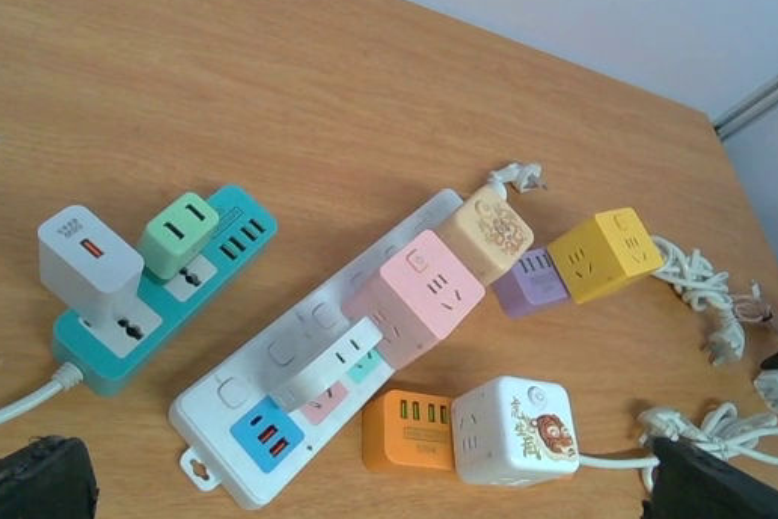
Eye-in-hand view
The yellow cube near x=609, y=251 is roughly 8.0 cm across.
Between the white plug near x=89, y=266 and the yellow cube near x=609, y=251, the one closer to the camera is the white plug.
